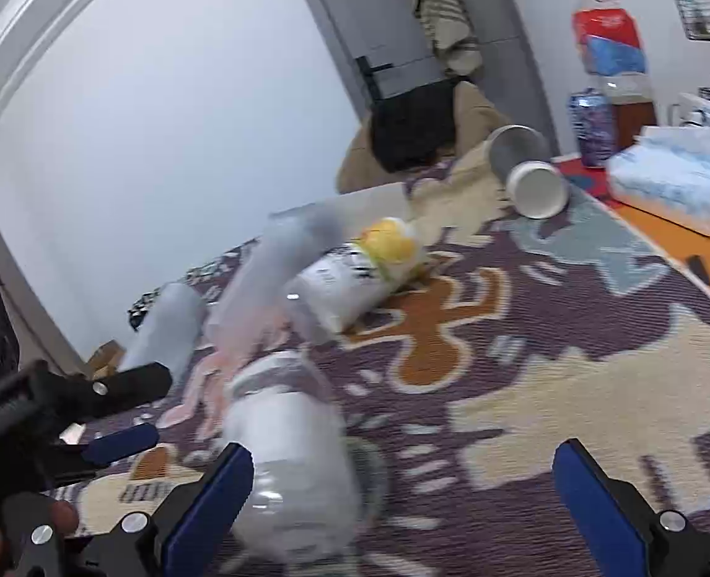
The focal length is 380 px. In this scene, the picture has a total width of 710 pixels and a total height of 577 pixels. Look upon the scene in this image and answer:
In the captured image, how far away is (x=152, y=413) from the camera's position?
378mm

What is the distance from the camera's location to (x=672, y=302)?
18.7 centimetres

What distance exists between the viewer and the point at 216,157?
178.0 centimetres

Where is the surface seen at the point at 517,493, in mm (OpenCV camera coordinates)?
(76, 97, 150)

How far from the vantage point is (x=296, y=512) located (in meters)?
0.15

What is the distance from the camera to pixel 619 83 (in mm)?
387

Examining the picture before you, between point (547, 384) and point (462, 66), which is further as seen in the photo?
point (462, 66)

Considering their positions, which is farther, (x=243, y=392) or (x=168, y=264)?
(x=168, y=264)

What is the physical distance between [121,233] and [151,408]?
203.4 centimetres

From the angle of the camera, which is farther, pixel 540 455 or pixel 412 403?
pixel 412 403

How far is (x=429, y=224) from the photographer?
47.7 cm

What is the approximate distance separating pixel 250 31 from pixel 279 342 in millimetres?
1747

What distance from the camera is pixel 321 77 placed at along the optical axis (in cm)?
158.6

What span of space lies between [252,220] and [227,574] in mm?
1901

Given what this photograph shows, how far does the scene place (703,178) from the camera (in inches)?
8.69

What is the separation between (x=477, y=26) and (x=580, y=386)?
1.81 meters

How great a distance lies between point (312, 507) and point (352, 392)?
0.12 m

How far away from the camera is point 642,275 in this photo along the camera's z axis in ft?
0.73

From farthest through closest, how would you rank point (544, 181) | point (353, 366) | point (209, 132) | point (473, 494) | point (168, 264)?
point (168, 264)
point (209, 132)
point (544, 181)
point (353, 366)
point (473, 494)

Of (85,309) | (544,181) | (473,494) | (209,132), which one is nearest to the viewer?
(473,494)

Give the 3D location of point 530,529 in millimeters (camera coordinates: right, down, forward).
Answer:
(76, 106, 131)

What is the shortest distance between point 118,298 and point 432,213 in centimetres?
239.3

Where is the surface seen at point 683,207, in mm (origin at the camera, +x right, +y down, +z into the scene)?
(296, -88, 249)
